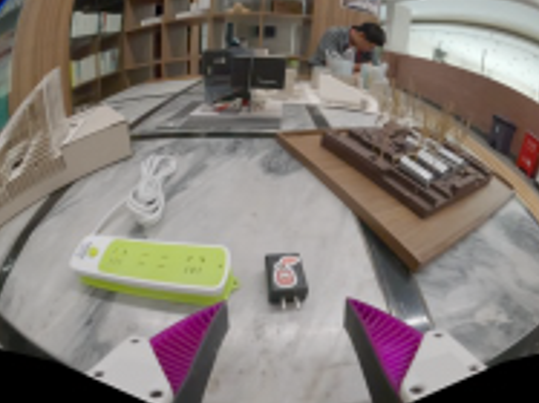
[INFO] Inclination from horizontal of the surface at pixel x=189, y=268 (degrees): 0 deg
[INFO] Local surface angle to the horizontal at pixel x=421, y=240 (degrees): 1 deg
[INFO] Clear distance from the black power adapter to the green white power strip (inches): 1.2 inches
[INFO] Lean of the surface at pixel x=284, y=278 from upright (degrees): 88 deg
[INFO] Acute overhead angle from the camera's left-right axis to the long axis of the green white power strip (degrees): 0 deg
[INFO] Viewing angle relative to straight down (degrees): 55 deg
